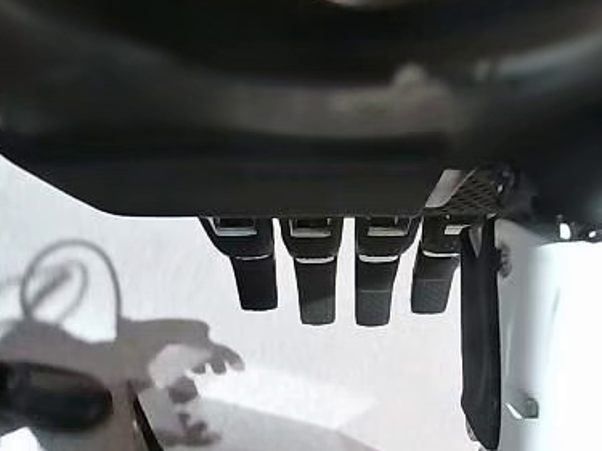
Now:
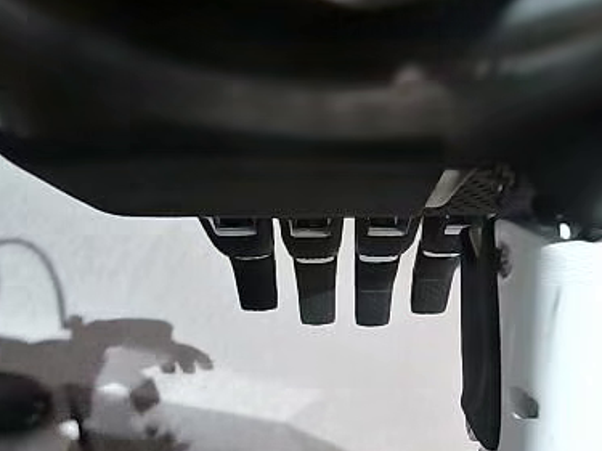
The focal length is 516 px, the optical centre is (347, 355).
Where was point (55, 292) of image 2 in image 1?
[118, 292]
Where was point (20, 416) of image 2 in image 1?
[81, 410]
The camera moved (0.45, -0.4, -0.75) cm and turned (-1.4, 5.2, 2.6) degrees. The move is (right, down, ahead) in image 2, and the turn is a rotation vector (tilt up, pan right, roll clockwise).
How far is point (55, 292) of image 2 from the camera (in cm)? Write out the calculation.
Match in image 1: (118, 292)
Lens distortion: small
With the camera's turn undone = (118, 292) rotated by (1.4, -5.2, -2.6) degrees = (55, 288)
Parallax in y = 288 - 292 = -4 px, too small to triangulate
Estimated depth: about 57.2 cm
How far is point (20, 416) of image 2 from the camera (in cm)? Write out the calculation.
Match in image 1: (81, 410)
Lens distortion: small
With the camera's turn undone = (81, 410) rotated by (1.4, -5.2, -2.6) degrees = (22, 414)
Parallax in x = 22 - 20 = 2 px, too small to triangulate
Estimated depth: about 52.1 cm
